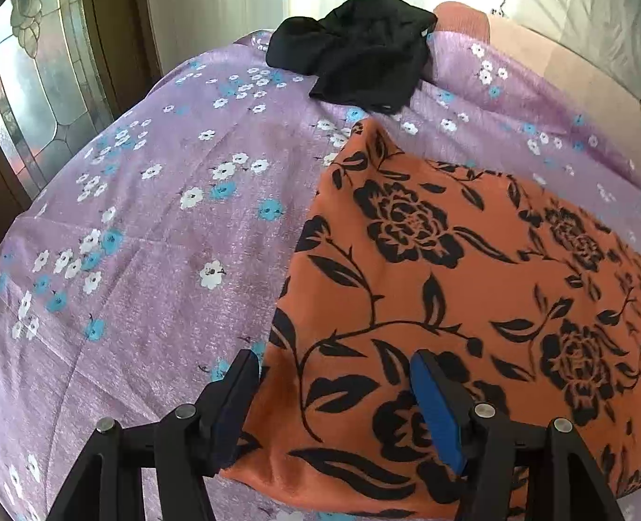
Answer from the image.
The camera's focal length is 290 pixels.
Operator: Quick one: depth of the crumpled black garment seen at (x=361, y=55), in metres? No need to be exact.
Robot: 0.33 metres.
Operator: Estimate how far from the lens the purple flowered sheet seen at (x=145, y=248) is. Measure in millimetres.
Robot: 193 millimetres.
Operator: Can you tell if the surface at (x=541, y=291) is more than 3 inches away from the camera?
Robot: Yes.
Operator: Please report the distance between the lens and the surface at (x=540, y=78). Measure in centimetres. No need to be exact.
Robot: 31 centimetres.
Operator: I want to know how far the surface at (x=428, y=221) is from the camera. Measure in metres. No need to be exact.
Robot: 0.19 metres.
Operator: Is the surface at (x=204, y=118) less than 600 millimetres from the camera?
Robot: Yes.
